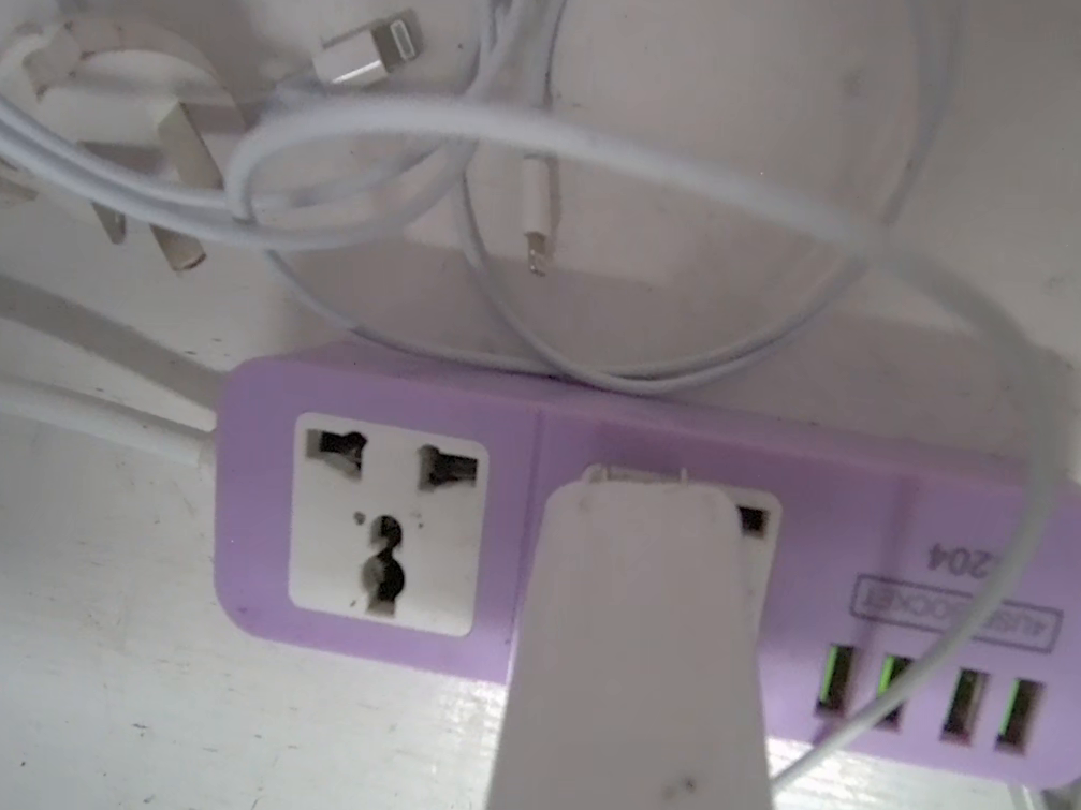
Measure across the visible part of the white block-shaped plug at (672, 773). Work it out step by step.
Real size ≈ 2.6 cm
Opposite edges: (496, 762), (768, 780)
Size in pixels = sqrt((768 - 496)^2 + (780 - 762)^2) = 273 px
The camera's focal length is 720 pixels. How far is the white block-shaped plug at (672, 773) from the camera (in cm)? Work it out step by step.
Depth = focal length * real size / size in pixels = 720 * 2.6 / 273 = 6.9 cm
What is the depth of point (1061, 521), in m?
0.118
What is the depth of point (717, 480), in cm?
12.0
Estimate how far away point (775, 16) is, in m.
0.129
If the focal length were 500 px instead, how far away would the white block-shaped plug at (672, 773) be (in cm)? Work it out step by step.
Depth = focal length * real size / size in pixels = 500 * 2.6 / 273 = 4.8 cm
